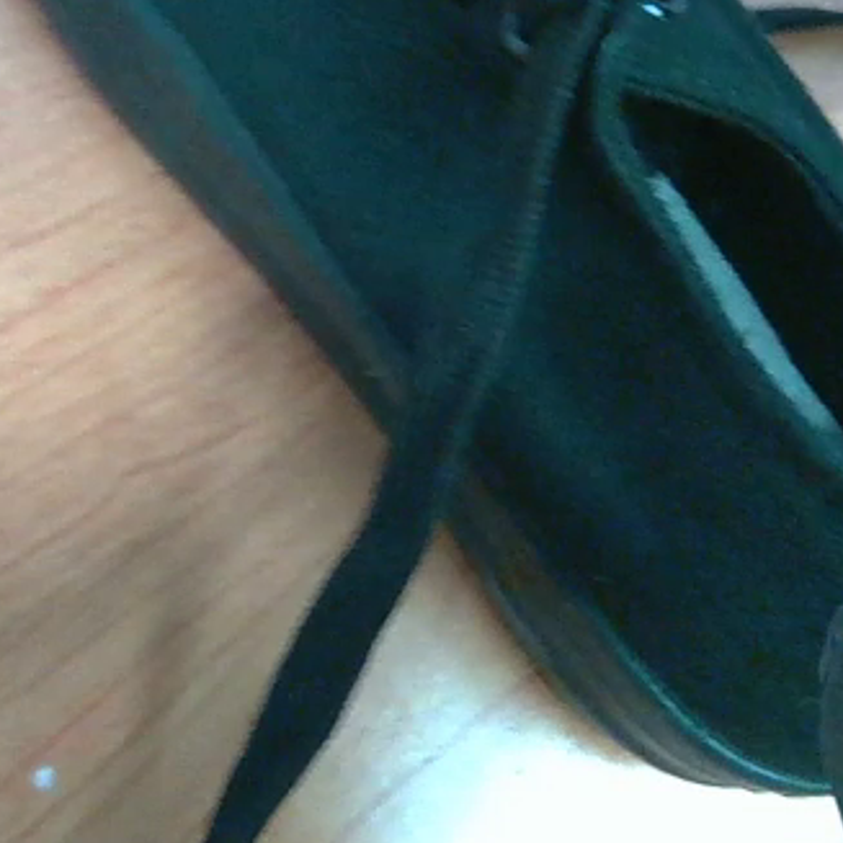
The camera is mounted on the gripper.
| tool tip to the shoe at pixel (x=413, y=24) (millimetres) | 82 |
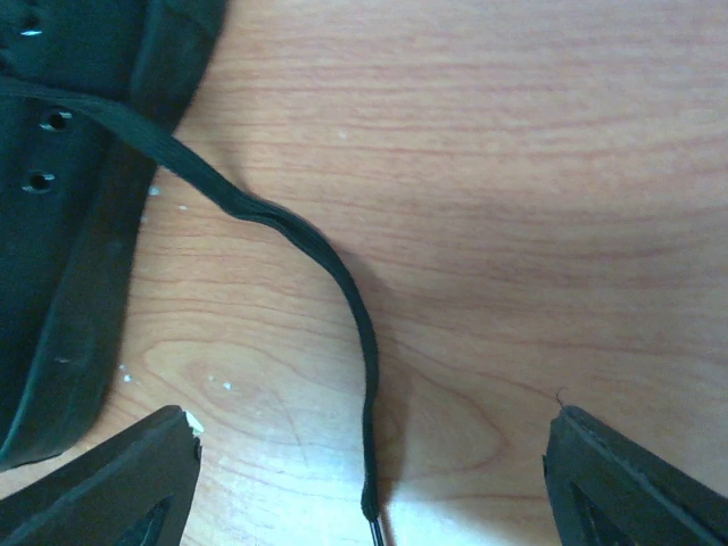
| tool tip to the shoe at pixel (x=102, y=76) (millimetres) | 135 |
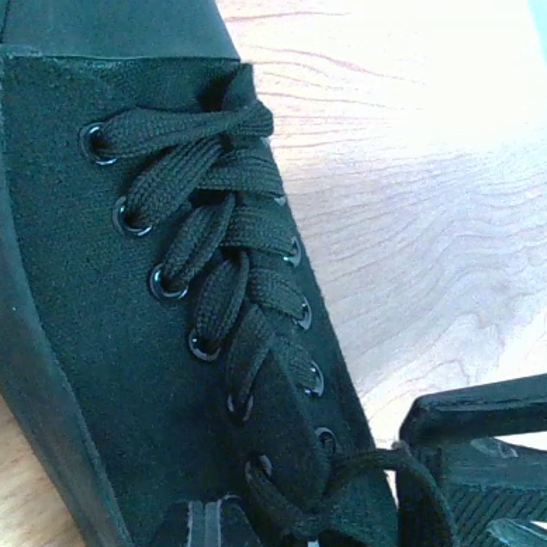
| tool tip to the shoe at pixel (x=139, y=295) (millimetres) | 54 |
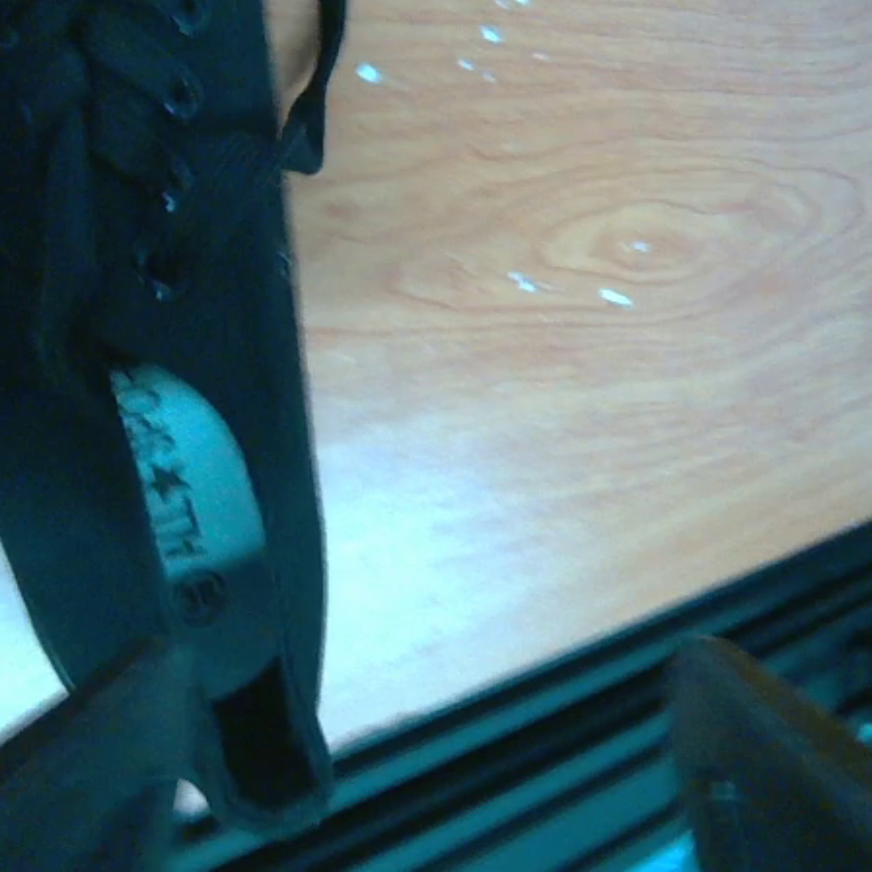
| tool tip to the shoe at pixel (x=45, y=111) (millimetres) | 128 |
